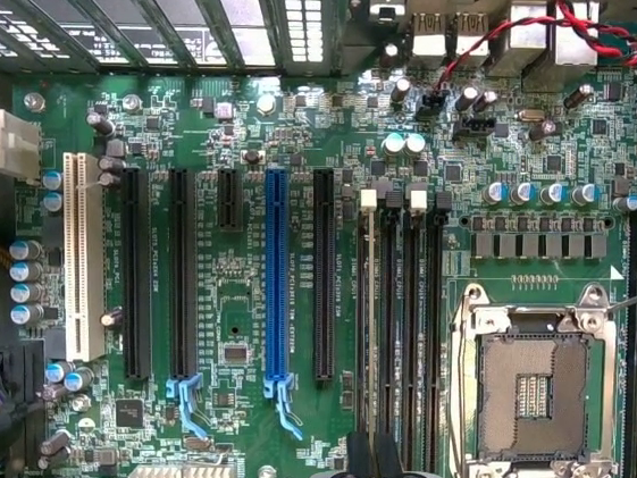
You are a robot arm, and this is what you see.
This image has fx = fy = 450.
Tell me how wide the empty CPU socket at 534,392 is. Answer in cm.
4.9 centimetres
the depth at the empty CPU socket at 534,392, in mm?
204 millimetres
